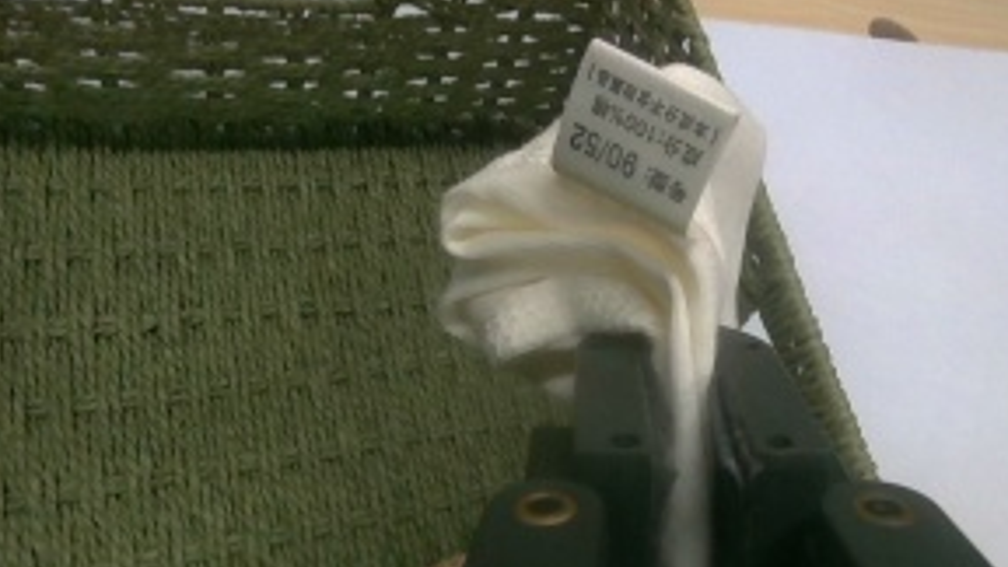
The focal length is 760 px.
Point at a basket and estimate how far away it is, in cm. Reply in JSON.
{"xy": [187, 439], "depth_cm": 24.2}
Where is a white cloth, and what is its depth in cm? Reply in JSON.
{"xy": [572, 267], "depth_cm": 10.9}
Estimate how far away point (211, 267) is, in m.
0.268
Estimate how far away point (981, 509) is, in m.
0.367
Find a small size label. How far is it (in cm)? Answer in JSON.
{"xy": [645, 131], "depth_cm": 10.0}
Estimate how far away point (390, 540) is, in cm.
25.1
